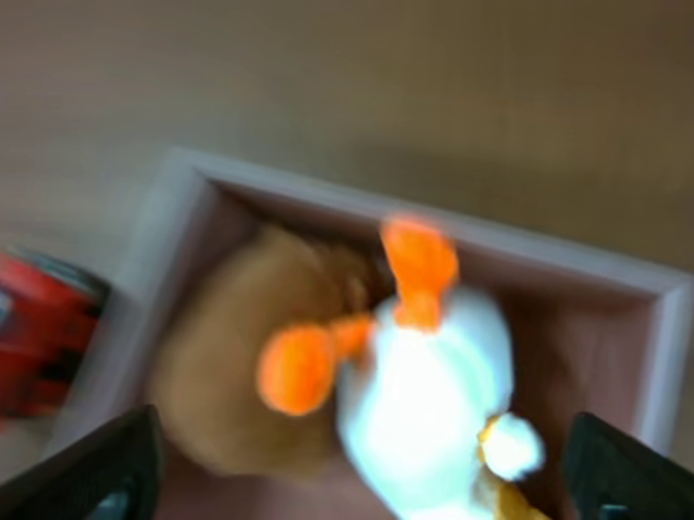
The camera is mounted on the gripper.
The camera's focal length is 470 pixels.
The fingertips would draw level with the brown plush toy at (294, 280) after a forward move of ten centimetres.
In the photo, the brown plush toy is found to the left of the gripper.
